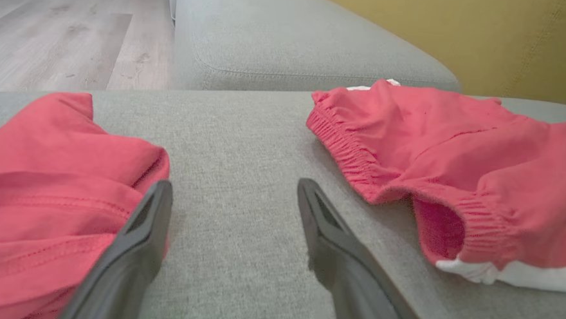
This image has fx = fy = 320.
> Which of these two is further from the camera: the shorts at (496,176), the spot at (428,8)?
spot at (428,8)
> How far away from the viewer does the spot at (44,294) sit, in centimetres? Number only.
9.9
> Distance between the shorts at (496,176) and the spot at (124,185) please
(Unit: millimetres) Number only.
189
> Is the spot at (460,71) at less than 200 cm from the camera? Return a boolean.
true
